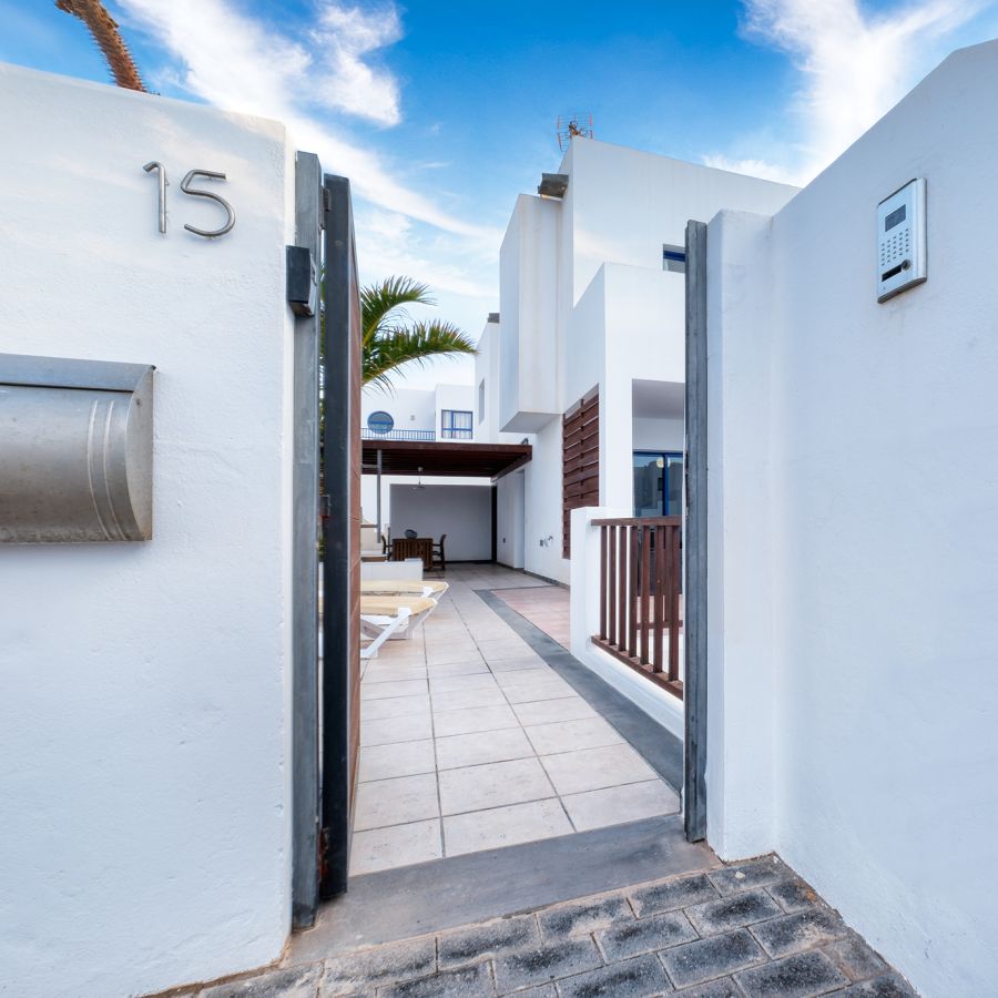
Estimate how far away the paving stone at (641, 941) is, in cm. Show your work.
Edge pixels: (600, 947), (691, 924)
Actual size ≈ 26.9 cm
Apparent size = √((691 - 600)² + (947 - 924)²) = 94 px
Focal length ≈ 510 px
Depth = focal length × actual size / apparent size = 510 × 26.9 / 94 = 145.9 cm
